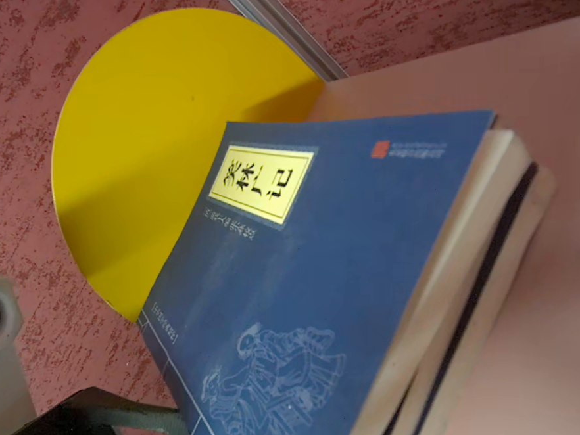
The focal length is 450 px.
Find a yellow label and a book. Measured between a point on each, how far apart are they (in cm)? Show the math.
Yellow label: pixel (260, 177), depth ≈ 22.8 cm
Book: pixel (321, 309), depth ≈ 15.2 cm
Offset in the image plane ≈ 6.0 cm
Depth offset = 22.8 - 15.2 = 7.6 cm
Distance = √(offset in the image plane² + depth offset²) = √(6.0² + 7.6²) = 9.7 cm
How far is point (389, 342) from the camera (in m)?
0.125
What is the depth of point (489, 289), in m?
0.139
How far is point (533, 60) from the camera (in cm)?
17.9
